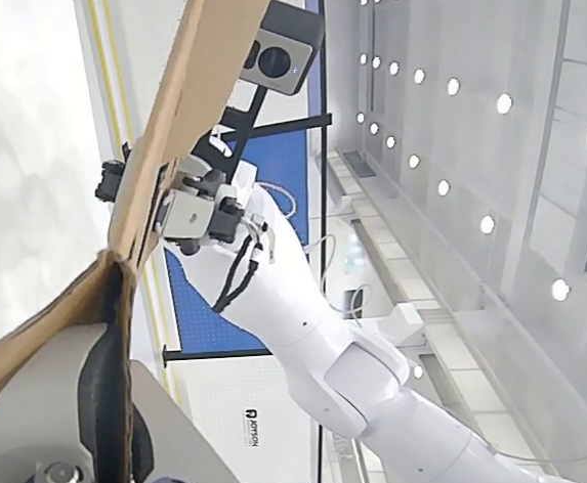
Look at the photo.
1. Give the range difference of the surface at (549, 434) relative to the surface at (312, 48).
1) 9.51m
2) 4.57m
2
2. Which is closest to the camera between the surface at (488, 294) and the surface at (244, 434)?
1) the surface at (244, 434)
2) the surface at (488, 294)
1
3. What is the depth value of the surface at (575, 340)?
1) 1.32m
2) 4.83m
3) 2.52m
2
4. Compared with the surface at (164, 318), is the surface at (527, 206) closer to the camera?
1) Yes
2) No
2
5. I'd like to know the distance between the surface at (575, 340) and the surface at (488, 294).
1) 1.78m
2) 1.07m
2
